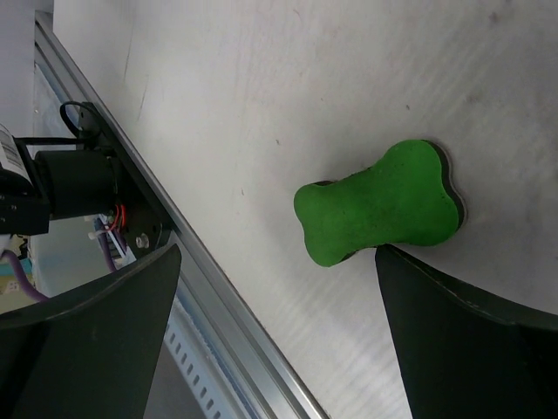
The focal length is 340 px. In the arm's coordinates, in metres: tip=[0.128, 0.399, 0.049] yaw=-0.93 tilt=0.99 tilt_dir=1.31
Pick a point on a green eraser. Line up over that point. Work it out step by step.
Green eraser: at (404, 200)
Going straight down, the gripper lands at: (303, 246)
Offset right in the picture ≈ 0.048 m
Offset up in the picture ≈ 0.026 m
Picture right, in the arm's axes = (cos(yaw), sin(yaw)) = (cos(-0.93), sin(-0.93)) = (0.598, -0.802)
Picture up, in the arm's axes = (-sin(yaw), cos(yaw)) = (0.802, 0.598)
Move = offset right × picture right + offset up × picture up = 0.048 × (0.598, -0.802) + 0.026 × (0.802, 0.598) = (0.050, -0.023) m
Target = tip + move = (0.128, 0.399) + (0.050, -0.023) = (0.178, 0.376) m
Distance to move = √(0.050² + (-0.023)²) = 0.055 m
Lined up before the move (within 0.02 m)? 0.055 ≥ 0.02, so no
